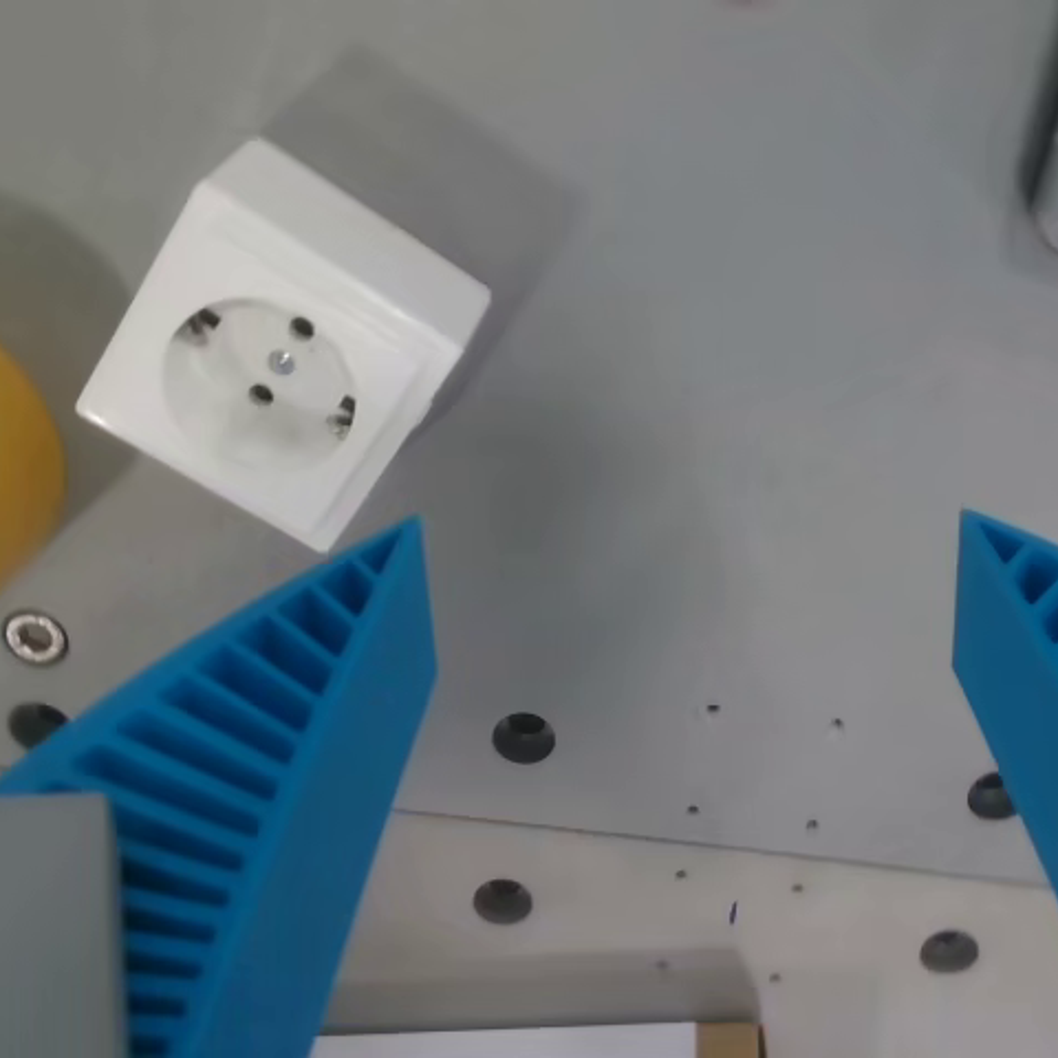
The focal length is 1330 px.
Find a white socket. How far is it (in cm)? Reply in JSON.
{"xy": [292, 331], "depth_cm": 29.6}
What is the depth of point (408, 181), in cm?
31.3
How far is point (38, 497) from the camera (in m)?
0.329
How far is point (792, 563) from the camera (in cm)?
35.9
